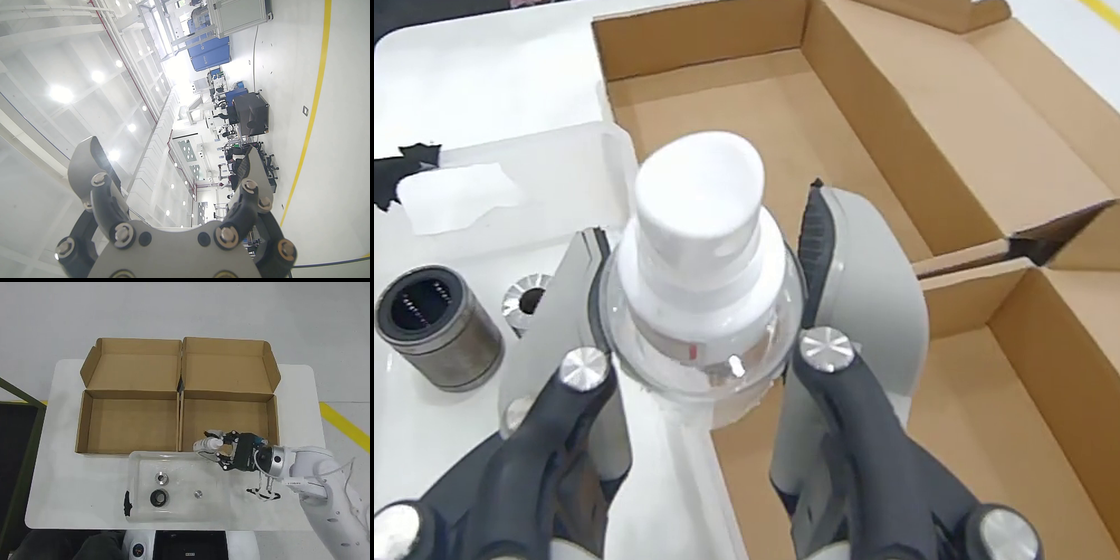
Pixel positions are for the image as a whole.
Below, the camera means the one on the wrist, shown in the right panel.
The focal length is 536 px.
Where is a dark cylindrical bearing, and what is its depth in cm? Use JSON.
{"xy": [437, 325], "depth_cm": 28.4}
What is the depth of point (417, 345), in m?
0.28
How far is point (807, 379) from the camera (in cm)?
8.6
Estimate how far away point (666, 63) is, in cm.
51.6
